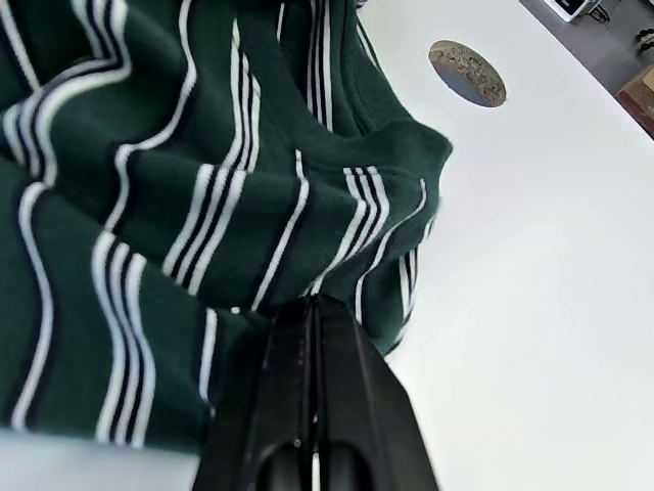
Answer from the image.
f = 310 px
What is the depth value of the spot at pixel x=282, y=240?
approximately 90 millimeters
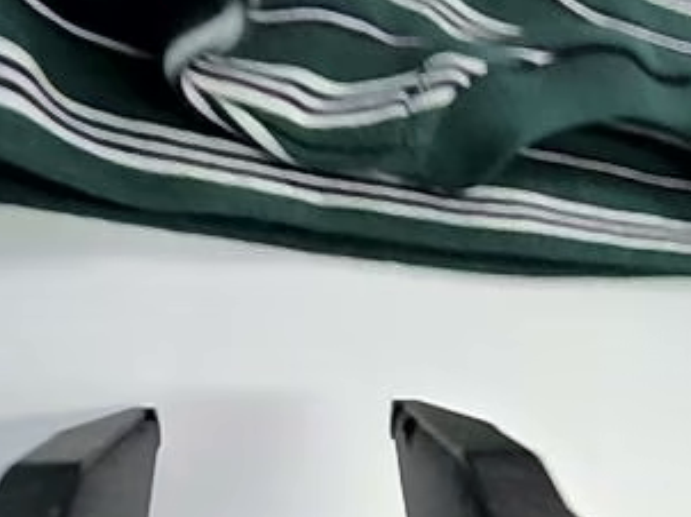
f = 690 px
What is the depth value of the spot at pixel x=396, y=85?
approximately 161 millimeters
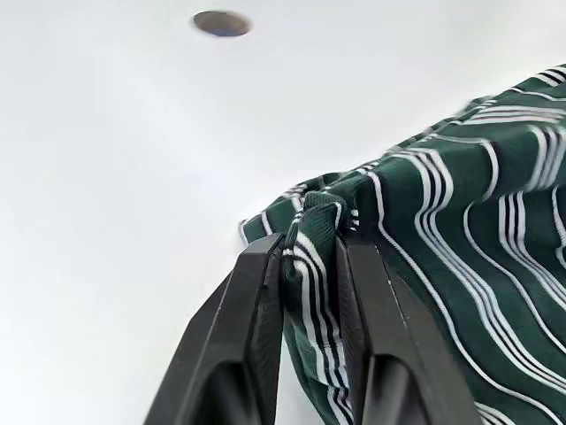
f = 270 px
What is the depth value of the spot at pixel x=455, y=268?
approximately 122 millimeters
